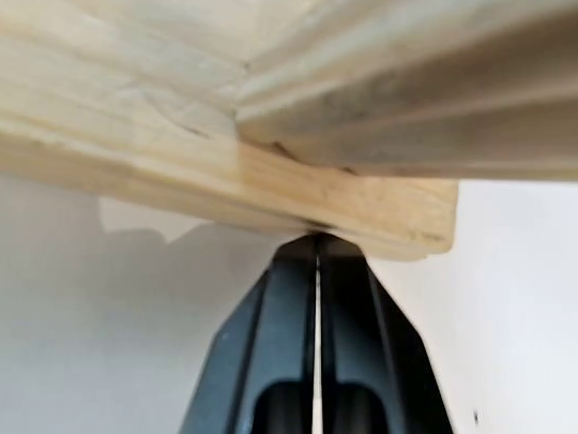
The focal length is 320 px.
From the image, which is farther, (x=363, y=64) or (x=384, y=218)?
(x=384, y=218)

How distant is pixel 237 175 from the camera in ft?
0.239

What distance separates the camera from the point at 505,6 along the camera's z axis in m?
0.035

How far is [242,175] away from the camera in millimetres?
73

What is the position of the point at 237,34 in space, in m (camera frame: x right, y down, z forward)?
(-0.012, -0.042, 0.078)

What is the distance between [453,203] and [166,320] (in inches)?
3.64

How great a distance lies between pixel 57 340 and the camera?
8.0 centimetres

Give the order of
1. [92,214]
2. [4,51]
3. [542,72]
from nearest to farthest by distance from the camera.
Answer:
[542,72], [4,51], [92,214]

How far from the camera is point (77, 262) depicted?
81 millimetres

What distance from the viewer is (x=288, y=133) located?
0.066 m

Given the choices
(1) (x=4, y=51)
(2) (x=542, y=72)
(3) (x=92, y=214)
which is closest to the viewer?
(2) (x=542, y=72)

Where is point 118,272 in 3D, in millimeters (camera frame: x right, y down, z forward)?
(-43, 14, 84)

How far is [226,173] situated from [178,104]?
1.7 cm

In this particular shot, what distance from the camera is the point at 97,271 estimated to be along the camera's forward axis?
0.082 m

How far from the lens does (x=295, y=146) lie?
70mm

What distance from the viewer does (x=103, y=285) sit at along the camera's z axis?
82 millimetres

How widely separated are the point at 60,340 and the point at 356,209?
79 millimetres

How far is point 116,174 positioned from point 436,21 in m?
0.063

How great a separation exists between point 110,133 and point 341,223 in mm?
54

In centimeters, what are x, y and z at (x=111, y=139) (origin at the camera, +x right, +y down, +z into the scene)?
(-3.4, -1.5, 6.6)

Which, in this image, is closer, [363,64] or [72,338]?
[363,64]

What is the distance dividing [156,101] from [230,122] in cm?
1.5

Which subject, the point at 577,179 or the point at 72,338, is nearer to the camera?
the point at 577,179
